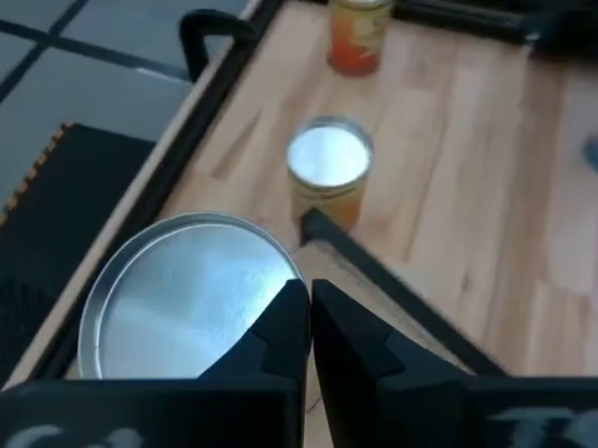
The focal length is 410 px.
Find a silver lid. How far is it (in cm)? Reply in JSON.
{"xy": [329, 153], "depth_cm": 31.7}
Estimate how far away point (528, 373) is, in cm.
32.6
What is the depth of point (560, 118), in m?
0.430
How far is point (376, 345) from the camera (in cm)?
6.8
